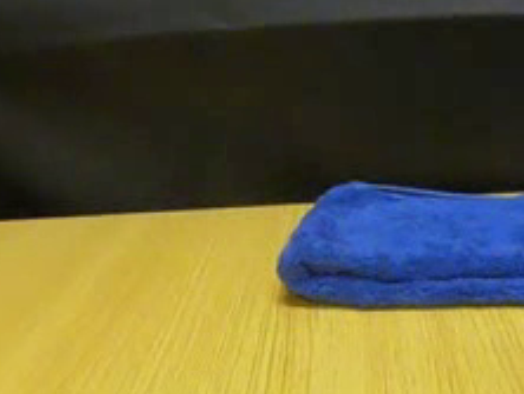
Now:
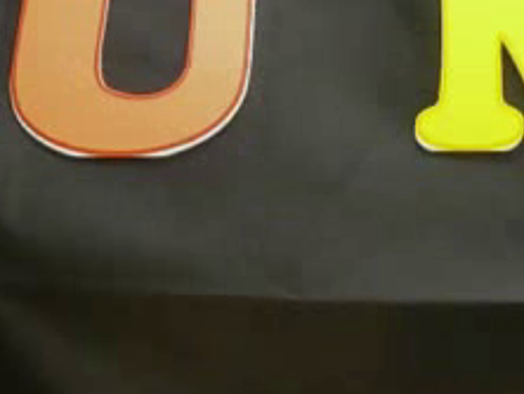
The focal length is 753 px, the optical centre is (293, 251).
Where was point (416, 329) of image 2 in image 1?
[370, 57]
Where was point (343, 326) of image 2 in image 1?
[287, 60]
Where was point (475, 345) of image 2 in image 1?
[441, 73]
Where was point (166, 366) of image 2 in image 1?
[109, 125]
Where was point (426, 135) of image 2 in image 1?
out of view
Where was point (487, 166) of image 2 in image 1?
out of view
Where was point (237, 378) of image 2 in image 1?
[182, 129]
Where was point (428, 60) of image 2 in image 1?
out of view
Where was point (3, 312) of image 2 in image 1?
out of view
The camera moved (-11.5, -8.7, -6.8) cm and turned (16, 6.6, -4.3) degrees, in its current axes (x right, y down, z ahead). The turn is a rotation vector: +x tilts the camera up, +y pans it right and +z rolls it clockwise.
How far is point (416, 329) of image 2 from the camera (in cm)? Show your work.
In image 1: (370, 57)
Lens distortion: too large to triangulate
Depth by eye ≈ 68.6 cm
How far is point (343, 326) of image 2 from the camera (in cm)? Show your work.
In image 1: (287, 60)
Lens distortion: too large to triangulate
Depth by eye ≈ 69.1 cm
